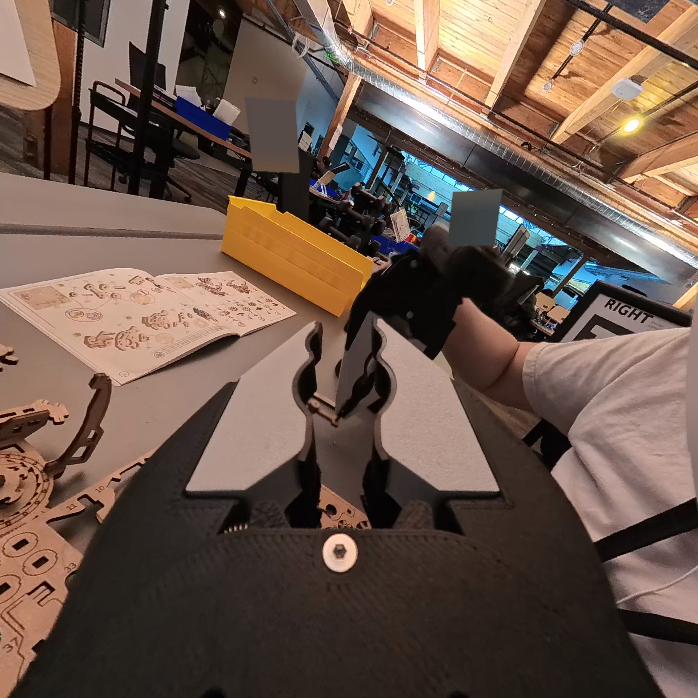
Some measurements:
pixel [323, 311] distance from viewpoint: 579 mm
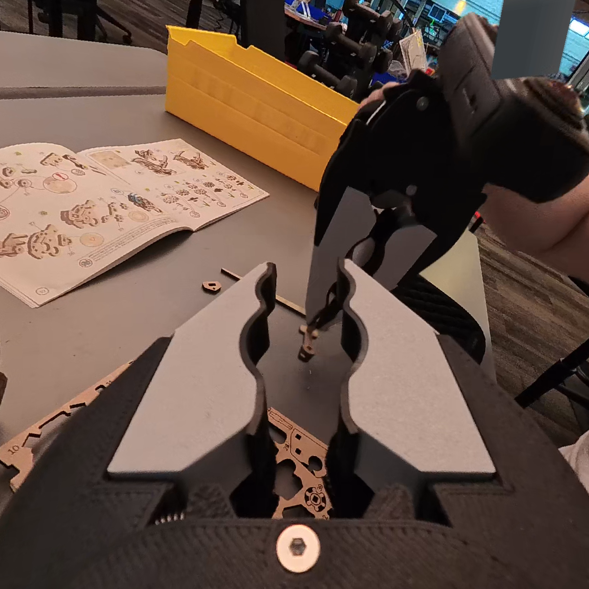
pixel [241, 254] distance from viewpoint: 348 mm
